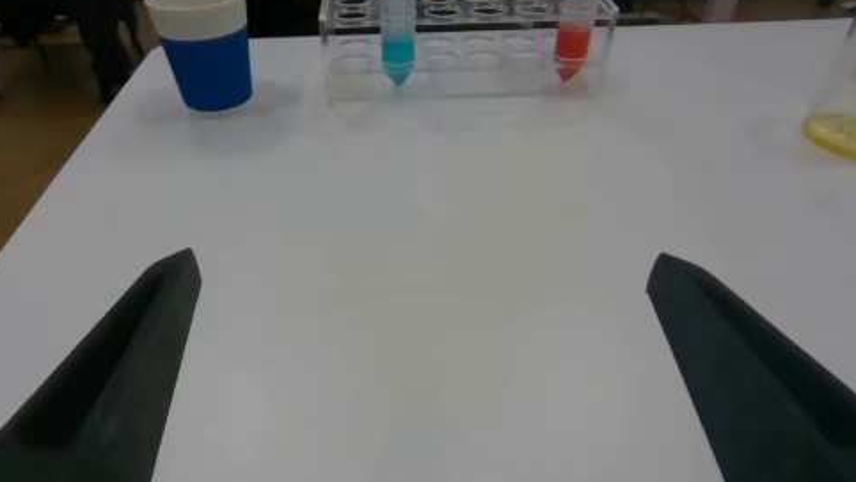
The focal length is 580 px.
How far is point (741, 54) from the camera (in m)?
0.554
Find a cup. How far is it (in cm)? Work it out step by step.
Position in the image: (198, 9)
Opposite edges: (163, 48), (246, 43)
Apparent size = √((246 - 163)² + (48 - 43)²) = 83 px
Physical size ≈ 6.4 cm
Depth = focal length × physical size / apparent size = 580 × 6.4 / 83 = 44.7 cm
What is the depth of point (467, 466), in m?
0.244
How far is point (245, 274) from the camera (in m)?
0.337
